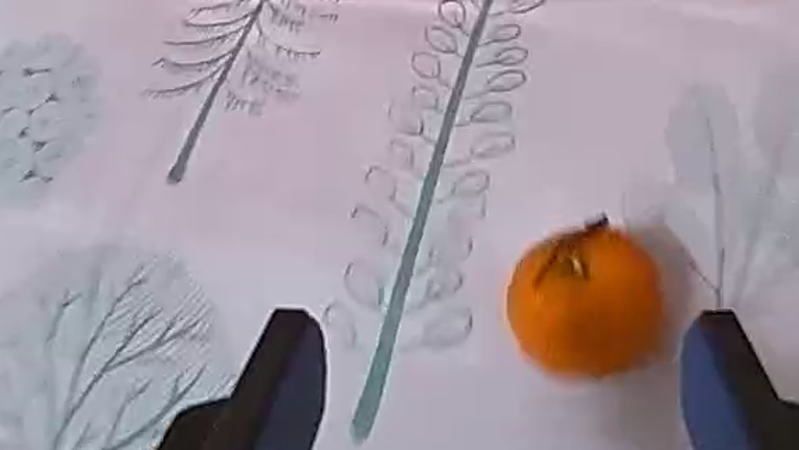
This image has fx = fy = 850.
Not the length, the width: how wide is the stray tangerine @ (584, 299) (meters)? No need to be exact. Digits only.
0.04
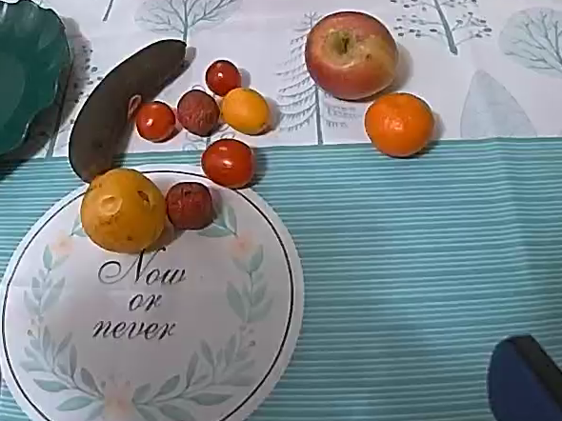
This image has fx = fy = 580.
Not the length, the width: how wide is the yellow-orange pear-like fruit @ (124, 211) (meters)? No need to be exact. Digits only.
0.05
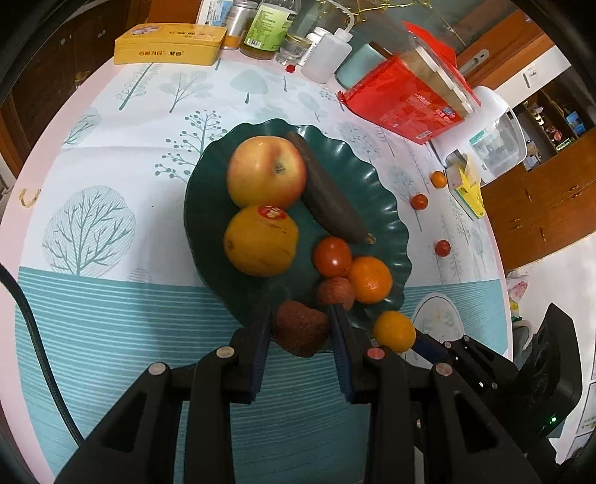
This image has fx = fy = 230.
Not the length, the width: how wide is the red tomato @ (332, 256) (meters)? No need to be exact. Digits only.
0.03
